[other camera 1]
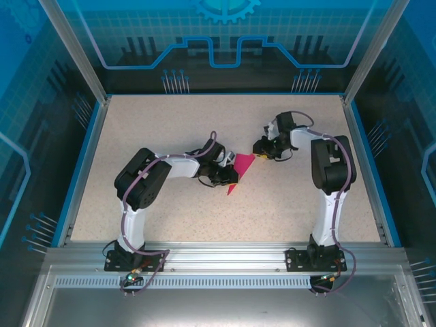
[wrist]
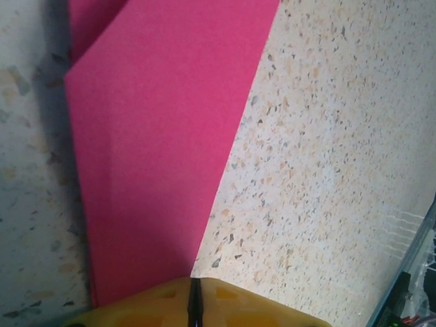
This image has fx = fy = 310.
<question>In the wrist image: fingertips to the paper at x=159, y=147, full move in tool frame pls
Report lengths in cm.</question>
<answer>0.9 cm left, then 4.6 cm up, then 0.2 cm forward</answer>
